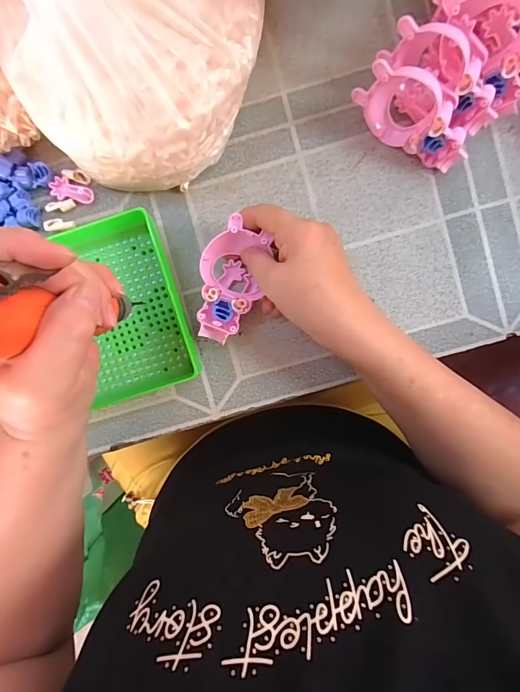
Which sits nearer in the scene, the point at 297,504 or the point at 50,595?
the point at 297,504

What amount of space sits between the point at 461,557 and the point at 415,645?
5.0cm

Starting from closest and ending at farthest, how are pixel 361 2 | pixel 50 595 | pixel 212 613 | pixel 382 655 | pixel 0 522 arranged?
pixel 382 655 < pixel 212 613 < pixel 0 522 < pixel 50 595 < pixel 361 2

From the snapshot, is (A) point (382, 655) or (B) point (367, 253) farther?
(B) point (367, 253)

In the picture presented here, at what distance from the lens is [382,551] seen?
183mm

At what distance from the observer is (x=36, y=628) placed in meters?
0.243

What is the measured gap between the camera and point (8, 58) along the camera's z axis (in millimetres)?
244

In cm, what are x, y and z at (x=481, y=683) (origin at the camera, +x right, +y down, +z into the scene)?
(8.6, 13.1, 13.6)

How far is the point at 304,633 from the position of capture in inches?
6.21

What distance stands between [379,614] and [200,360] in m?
0.224

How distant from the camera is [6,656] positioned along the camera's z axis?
0.762 feet

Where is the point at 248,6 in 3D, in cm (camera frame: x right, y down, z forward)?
(-0.9, -25.0, 26.0)

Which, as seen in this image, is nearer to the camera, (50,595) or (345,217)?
(50,595)

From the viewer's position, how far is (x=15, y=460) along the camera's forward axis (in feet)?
0.683

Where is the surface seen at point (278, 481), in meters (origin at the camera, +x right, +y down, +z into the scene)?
(0.014, 0.101, 0.263)

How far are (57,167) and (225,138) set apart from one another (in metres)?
0.155

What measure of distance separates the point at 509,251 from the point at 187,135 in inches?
11.47

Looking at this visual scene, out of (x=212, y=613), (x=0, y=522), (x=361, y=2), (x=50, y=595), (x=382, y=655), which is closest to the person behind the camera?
(x=382, y=655)

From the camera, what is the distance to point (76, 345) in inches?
6.38

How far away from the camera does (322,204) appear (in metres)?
0.319

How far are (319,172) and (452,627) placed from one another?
1.064 feet

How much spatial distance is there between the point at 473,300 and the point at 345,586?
26.3cm

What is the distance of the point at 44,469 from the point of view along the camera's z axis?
0.708 feet
